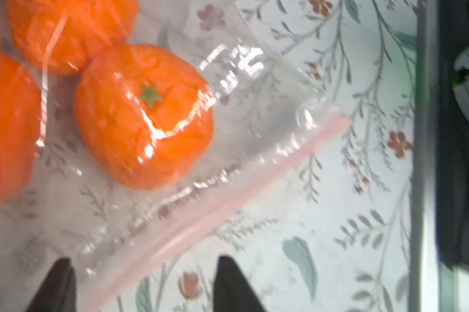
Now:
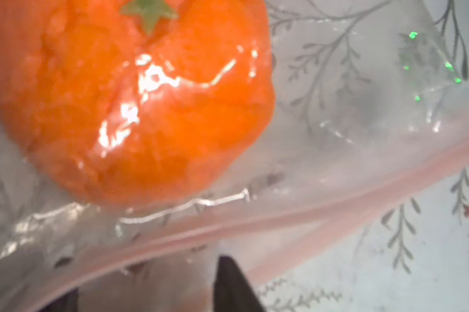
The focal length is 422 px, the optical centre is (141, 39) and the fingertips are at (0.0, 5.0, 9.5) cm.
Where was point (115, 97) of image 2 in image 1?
[140, 139]
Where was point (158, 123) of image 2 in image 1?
[159, 149]
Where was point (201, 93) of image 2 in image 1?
[175, 133]
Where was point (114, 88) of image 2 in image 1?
[139, 135]
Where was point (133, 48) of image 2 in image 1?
[142, 119]
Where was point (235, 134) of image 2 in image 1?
[194, 150]
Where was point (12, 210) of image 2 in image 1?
[99, 203]
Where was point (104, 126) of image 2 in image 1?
[138, 153]
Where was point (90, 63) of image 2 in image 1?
[127, 124]
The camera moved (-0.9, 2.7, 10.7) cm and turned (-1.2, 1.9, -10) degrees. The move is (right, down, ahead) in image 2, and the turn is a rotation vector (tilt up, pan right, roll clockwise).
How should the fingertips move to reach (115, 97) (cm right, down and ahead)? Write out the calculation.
Same point in image 1: (140, 139)
Lens distortion: small, but non-square pixels can throw off triangulation
Depth by eye ≈ 8.0 cm
Right of the camera = (x - centre x) * depth / focal length = (115 - 141) * 8.0 / 422 = -0.5 cm
Down from the camera = (y - centre y) * depth / focal length = (97 - 39) * 8.0 / 422 = 1.1 cm
Offset = (right, down, depth) - fingertips = (-0.5, 1.1, 8.0) - (0.0, 5.0, 9.5) = (-0.5, -3.9, -1.5) cm
Would the fingertips close on that exact spot? no
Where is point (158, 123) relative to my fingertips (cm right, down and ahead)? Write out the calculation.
Same point in image 1: (159, 149)
Lens distortion: small
Without the rotation = (159, 149) rotated by (1.2, -1.9, 10) degrees = (127, 140)
Shift in x = 127 - 158 = -31 px
Pixels from centre = 127 - 141 = -14 px
Depth = (focal length * move right - pixels from centre * move ahead) / shift = (422 * (-0.9) - (-14) * 10.7) / (-31) = (-379.8 - (-149.8)) / (-31) = -230 / (-31) = 7.4 cm
Right of the camera = (x - centre x) * depth / focal length = (158 - 141) * 7.4 / 422 = 0.3 cm
Down from the camera = (y - centre y) * depth / focal length = (123 - 39) * 7.4 / 422 = 1.5 cm
Offset = (right, down, depth) - fingertips = (0.3, 1.5, 7.4) - (0.0, 5.0, 9.5) = (0.3, -3.5, -2.1) cm
Would the fingertips close on that exact spot? no
